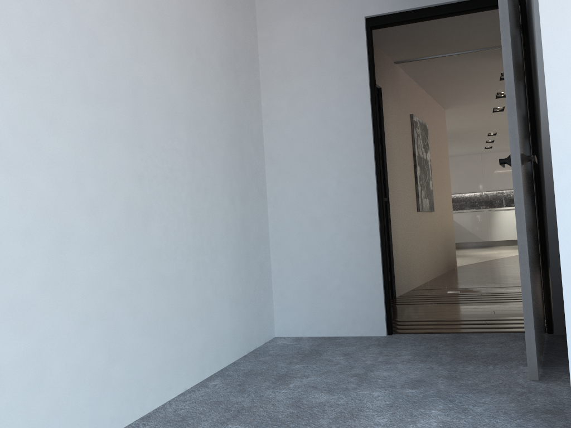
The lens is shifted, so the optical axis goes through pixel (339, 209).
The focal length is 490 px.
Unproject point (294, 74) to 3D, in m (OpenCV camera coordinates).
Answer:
(-0.31, -0.92, 3.35)

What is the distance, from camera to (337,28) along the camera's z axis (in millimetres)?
3283

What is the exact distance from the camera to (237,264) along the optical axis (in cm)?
287

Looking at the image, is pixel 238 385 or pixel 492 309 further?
pixel 492 309

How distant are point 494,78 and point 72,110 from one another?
219 inches

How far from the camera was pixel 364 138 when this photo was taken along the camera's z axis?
3217 mm

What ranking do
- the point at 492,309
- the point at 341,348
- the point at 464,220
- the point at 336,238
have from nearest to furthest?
1. the point at 341,348
2. the point at 336,238
3. the point at 492,309
4. the point at 464,220

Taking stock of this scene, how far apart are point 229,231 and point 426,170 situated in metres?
3.88

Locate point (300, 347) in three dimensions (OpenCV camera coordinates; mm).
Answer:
(-236, 844, 2989)

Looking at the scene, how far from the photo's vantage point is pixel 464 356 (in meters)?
2.55

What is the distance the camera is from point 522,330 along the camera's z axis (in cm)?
306

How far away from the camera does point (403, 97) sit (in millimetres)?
5625

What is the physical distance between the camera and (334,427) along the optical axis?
1747mm

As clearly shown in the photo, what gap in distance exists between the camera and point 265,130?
11.1 ft

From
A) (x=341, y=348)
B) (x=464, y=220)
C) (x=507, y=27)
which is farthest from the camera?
(x=464, y=220)

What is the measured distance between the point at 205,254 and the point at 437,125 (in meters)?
5.33

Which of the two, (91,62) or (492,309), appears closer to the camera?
(91,62)

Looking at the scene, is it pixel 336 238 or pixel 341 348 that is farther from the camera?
pixel 336 238

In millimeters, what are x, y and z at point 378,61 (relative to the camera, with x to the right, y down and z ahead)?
(389, -1474, 4880)

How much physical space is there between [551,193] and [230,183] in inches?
68.5

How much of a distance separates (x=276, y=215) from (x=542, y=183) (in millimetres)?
1694

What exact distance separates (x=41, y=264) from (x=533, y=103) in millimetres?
2687

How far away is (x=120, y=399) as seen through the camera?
1.86 meters
